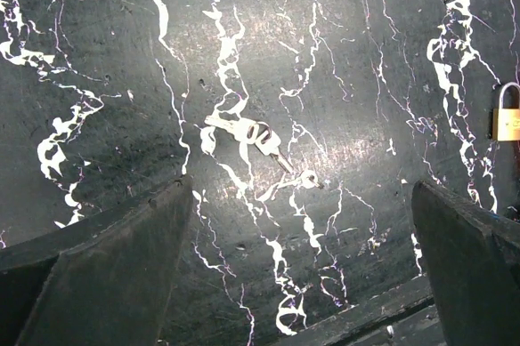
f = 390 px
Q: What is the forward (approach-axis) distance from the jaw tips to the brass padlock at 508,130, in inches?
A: 6.4 in in the pointing direction.
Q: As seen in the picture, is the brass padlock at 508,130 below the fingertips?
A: No.
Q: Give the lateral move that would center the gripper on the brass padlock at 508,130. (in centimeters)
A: Approximately 20.0 cm to the right.
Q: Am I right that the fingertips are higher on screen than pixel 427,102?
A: No.
